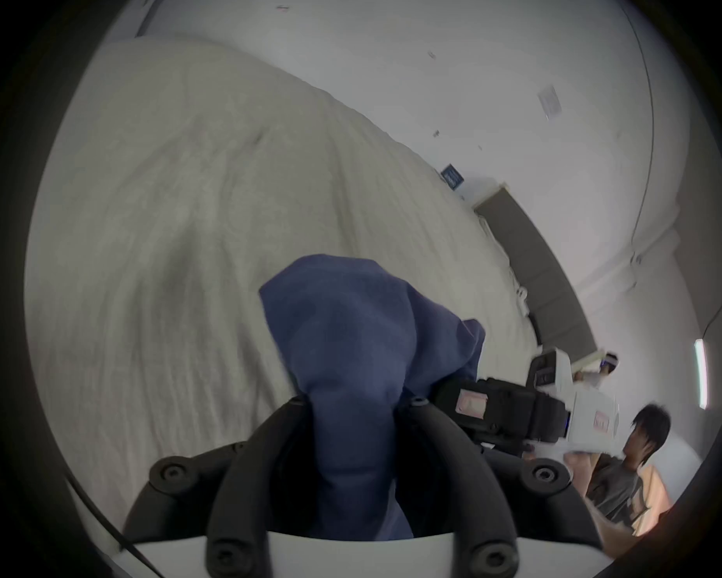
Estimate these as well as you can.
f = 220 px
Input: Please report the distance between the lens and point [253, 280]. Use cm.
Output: 12.5
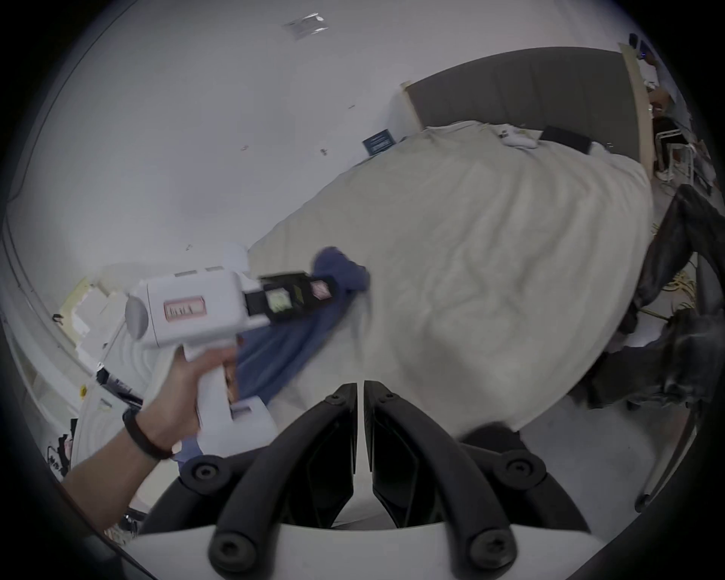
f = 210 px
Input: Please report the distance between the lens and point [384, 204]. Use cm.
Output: 53.4
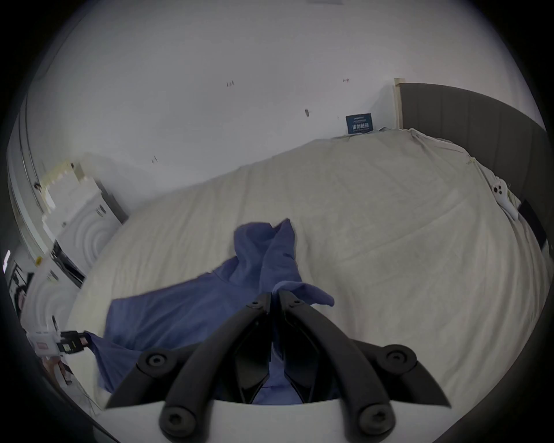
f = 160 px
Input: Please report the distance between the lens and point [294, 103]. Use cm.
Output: 73.2
